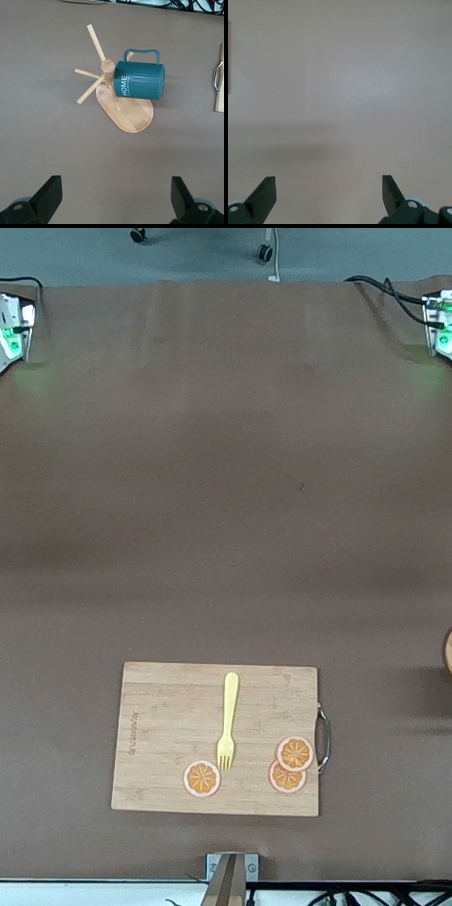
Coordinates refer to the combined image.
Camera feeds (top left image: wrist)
From the end effector fingertips to the cup at x=141, y=81 it is 252 mm.
